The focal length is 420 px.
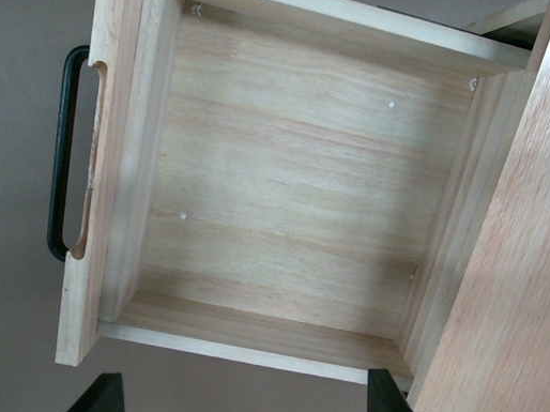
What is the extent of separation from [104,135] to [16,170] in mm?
393

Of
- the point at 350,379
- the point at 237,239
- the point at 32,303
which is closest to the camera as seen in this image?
the point at 350,379

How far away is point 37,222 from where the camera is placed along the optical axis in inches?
23.13

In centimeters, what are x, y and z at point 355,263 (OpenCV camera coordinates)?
(7.8, 5.6, 39.9)

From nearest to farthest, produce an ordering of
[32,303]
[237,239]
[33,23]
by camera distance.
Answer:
[237,239] < [33,23] < [32,303]

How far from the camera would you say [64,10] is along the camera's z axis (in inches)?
20.99

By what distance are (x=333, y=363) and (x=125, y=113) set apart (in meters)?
0.257

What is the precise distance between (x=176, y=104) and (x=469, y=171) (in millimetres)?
253

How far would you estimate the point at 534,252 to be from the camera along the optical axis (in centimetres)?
27.6

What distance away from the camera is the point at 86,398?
0.123 meters

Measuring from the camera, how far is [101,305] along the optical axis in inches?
12.65

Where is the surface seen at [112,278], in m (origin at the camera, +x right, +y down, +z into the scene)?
(-0.126, 0.057, 0.320)

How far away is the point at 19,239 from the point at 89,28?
1.012ft

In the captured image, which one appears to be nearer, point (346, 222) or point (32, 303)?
point (346, 222)

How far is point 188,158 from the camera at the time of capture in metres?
0.370

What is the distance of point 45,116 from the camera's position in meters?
0.559

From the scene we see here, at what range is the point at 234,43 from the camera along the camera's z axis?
0.351m

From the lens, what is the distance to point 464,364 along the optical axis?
0.958 feet

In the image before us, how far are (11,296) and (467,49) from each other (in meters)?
0.661

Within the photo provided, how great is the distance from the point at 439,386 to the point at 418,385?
1.4cm

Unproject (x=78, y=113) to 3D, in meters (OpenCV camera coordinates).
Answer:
(-0.263, -0.123, 0.560)

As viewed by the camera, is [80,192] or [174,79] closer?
[174,79]

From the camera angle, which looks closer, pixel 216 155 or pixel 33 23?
pixel 216 155
